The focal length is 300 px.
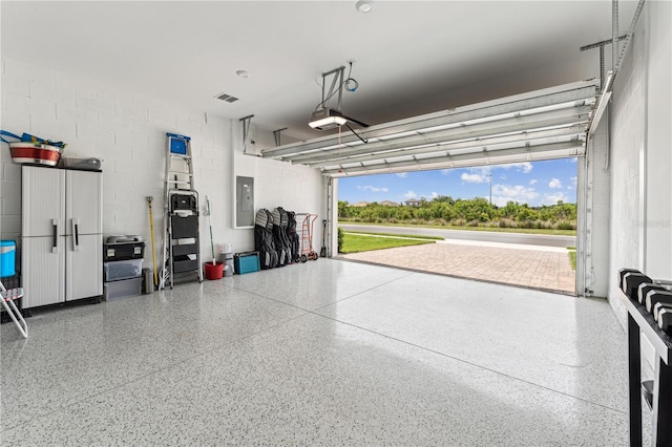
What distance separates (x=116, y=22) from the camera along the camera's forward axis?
308cm

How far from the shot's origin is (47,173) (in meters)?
3.85

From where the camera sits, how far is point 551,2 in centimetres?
270

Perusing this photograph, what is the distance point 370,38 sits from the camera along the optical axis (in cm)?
330

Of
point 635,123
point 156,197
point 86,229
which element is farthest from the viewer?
point 156,197

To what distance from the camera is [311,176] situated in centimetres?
826

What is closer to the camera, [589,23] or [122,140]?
[589,23]

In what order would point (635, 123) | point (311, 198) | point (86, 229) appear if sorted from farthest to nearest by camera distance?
1. point (311, 198)
2. point (86, 229)
3. point (635, 123)

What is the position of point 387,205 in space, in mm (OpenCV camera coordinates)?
(3833, -1355, 22156)

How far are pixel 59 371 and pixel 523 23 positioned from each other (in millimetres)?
5225

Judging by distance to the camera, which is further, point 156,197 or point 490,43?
point 156,197

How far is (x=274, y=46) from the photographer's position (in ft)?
11.5

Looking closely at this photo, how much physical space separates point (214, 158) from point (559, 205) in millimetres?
17682

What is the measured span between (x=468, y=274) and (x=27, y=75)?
7.97 m

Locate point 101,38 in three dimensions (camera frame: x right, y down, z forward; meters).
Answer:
(-2.63, -2.07, 3.36)

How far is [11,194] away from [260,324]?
12.2ft

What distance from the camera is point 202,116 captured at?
19.2 feet

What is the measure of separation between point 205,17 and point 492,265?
305 inches

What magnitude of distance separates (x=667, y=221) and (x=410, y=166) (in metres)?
4.79

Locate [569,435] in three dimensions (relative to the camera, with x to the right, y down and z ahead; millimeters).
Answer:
(1374, 1250, 1767)

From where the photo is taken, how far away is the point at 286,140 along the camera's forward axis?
7523mm

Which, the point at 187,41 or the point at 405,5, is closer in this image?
the point at 405,5

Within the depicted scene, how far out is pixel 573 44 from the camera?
334cm
